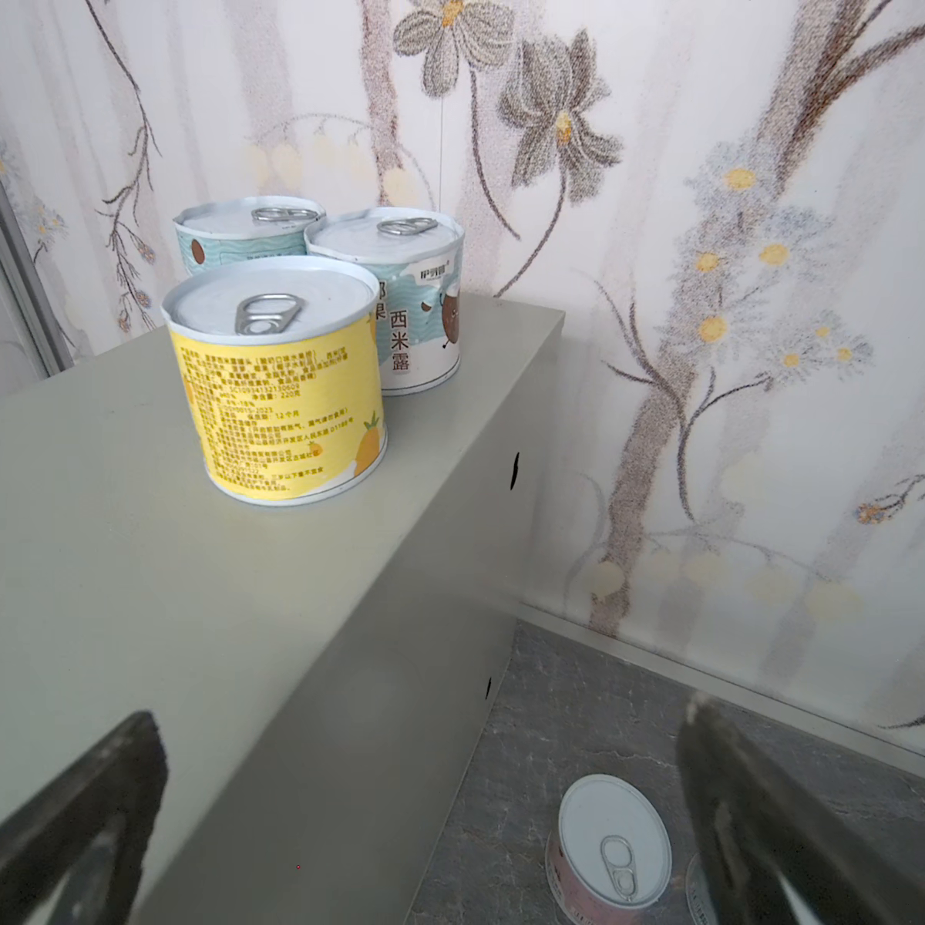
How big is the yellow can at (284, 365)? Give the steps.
Physical span: about 9.6 cm
Edges: (262, 258), (312, 500)
Span in the image = sqrt((312 - 262)^2 + (500 - 258)^2) = 247 px
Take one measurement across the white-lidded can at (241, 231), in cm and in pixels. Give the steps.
Physical span: about 7.3 cm
Edges: (179, 243), (322, 216)
Span in the image = sqrt((322 - 179)^2 + (243 - 216)^2) = 146 px
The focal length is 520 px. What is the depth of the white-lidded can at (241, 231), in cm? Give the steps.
Depth = focal length * physical span / span in the image = 520 * 7.3 / 146 = 26.0 cm
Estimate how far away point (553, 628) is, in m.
0.585
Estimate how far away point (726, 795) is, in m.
0.081
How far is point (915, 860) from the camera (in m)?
0.403
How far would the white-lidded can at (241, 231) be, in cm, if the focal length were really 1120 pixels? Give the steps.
Depth = focal length * physical span / span in the image = 1120 * 7.3 / 146 = 56.0 cm
